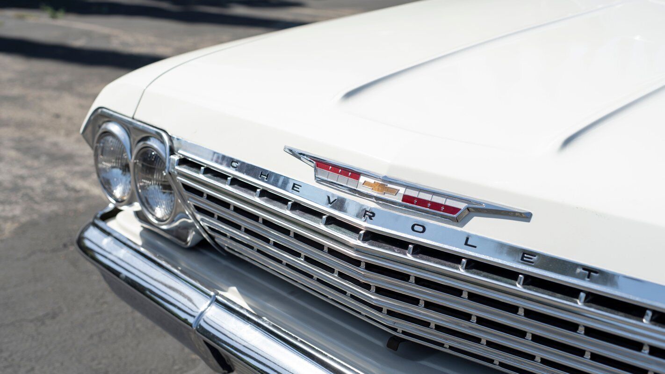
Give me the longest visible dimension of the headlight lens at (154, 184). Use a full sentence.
Measured end to end, the headlight lens at (154, 184) is approximately 0.14 m.
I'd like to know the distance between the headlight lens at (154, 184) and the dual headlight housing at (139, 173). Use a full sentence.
The distance from the headlight lens at (154, 184) to the dual headlight housing at (139, 173) is 0.03 m.
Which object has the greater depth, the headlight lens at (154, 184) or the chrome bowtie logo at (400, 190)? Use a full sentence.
Given the headlight lens at (154, 184) and the chrome bowtie logo at (400, 190), the farther one from the lens is the headlight lens.
